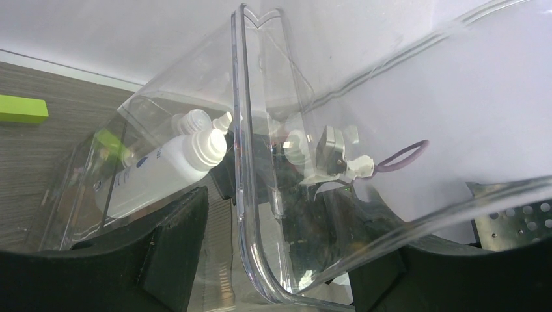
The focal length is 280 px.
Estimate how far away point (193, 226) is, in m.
0.122
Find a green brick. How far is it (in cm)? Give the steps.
Location: (21, 110)
Opposite edges: (23, 122), (24, 98)
Size in pixels = √((24 - 23)² + (122 - 98)²) = 24 px
Physical size ≈ 3.0 cm
Depth = focal length · physical size / size in pixels = 280 · 3.0 / 24 = 35.0 cm
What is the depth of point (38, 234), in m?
0.315
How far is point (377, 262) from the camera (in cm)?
8.8
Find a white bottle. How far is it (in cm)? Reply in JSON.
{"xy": [177, 165], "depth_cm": 23.6}
